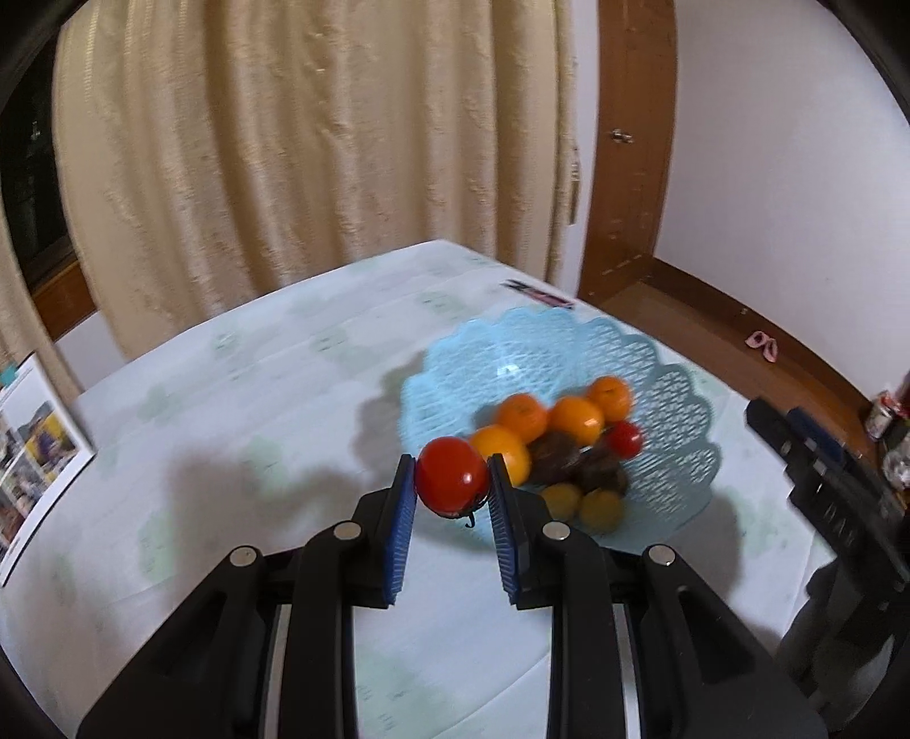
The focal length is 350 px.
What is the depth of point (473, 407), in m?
0.266
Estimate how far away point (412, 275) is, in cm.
46.4
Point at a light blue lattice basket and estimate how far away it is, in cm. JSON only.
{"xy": [547, 355], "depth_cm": 29.3}
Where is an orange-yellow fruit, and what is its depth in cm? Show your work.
Pixel: (494, 440)
Edges: (481, 428), (529, 474)
Size in the image = √((529 - 481)² + (474 - 428)²) = 66 px
True size ≈ 4.2 cm
Distance = focal length · true size / size in the image = 350 · 4.2 / 66 = 22.3 cm
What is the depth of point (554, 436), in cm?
22.0
